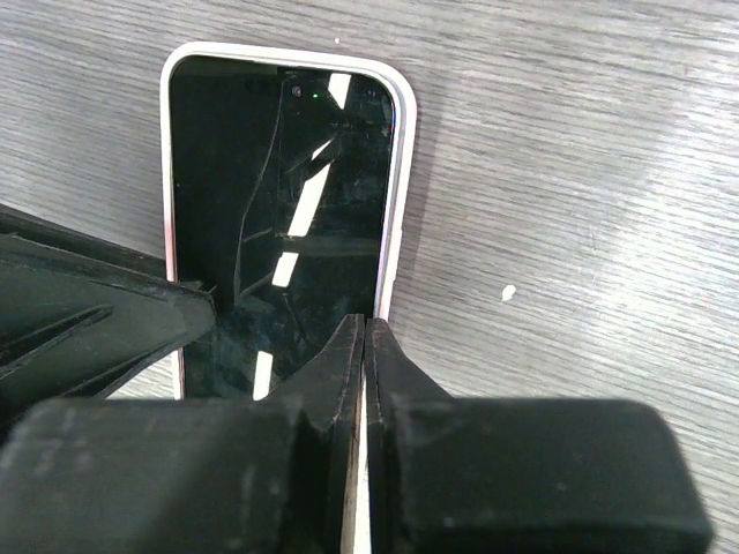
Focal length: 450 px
From the viewpoint of this photo, the surface at (22,367) is 4 in away.
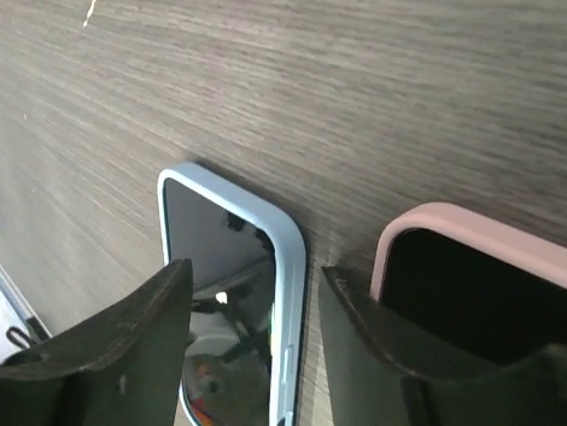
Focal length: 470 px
From the viewpoint of this photo, the surface at (533,133) is 4 in away.
